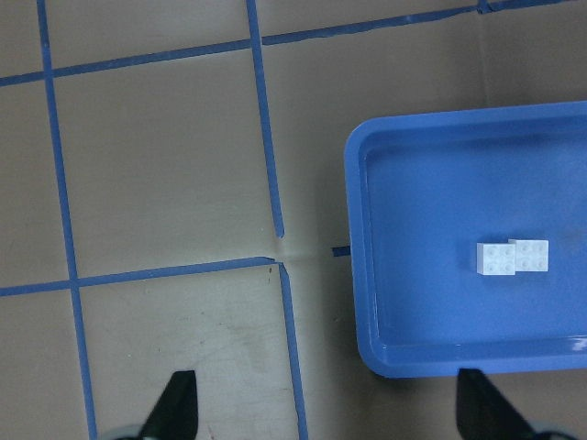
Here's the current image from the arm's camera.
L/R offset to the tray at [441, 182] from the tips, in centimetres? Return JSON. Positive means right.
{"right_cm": 14.5}
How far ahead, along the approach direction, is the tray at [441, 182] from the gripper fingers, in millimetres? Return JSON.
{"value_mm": 306}
